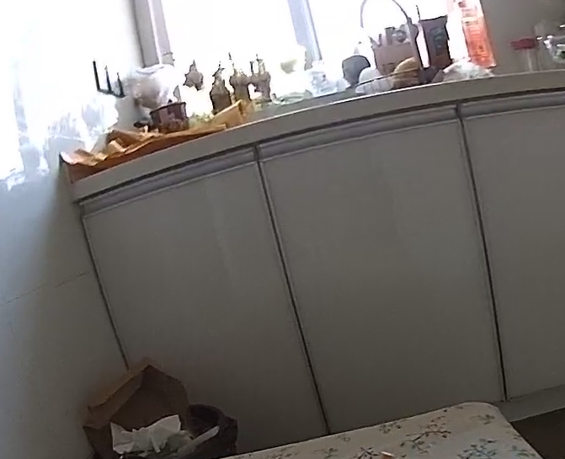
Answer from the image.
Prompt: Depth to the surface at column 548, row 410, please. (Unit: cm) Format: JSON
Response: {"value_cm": 102.6}

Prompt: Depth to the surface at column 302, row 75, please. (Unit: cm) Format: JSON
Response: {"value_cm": 157.2}

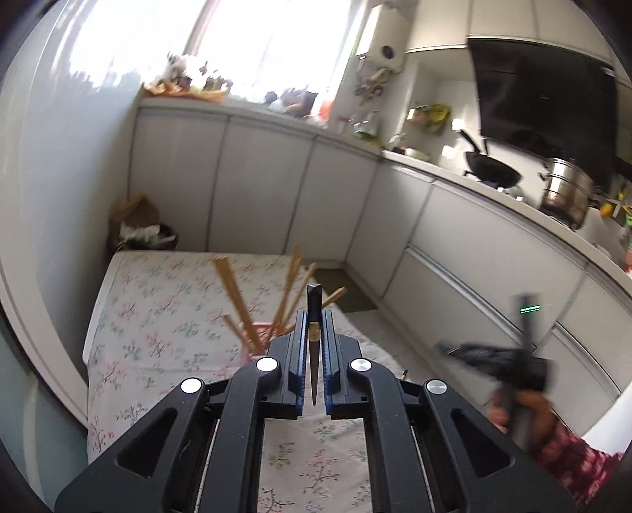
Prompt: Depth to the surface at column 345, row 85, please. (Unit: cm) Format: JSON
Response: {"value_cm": 138.1}

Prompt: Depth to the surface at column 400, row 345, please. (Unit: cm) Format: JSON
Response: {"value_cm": 102.4}

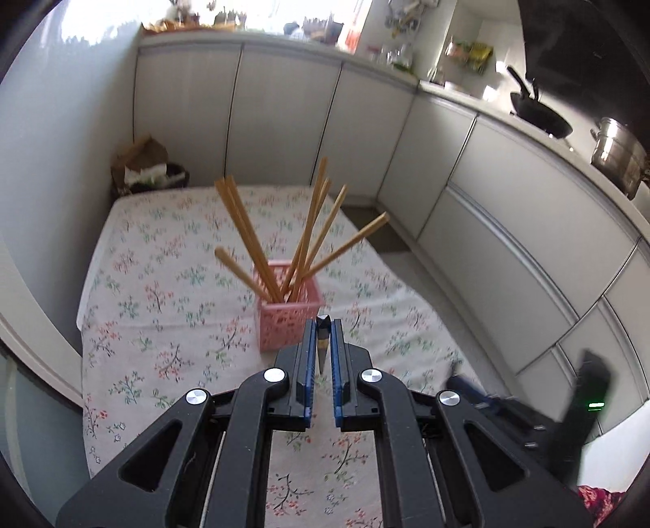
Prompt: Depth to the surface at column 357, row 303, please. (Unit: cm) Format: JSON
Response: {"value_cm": 43.0}

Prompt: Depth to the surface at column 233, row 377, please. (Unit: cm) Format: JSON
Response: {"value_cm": 28.1}

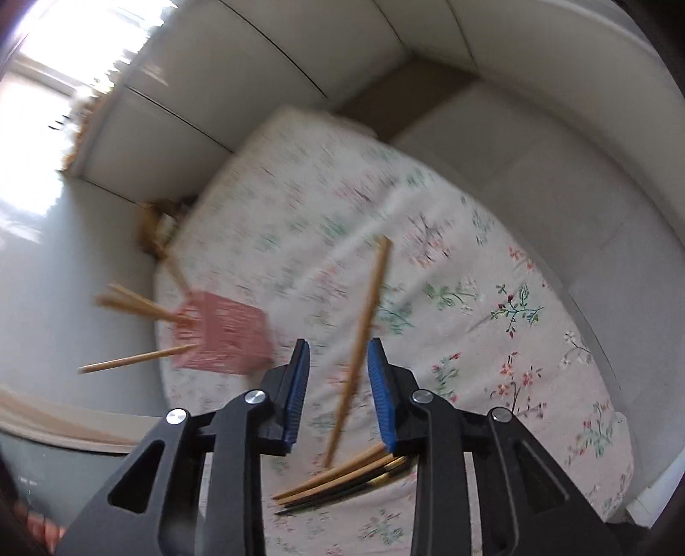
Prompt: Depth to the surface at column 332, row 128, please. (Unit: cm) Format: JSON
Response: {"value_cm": 36.4}

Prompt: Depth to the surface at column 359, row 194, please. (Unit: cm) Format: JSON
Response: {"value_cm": 29.3}

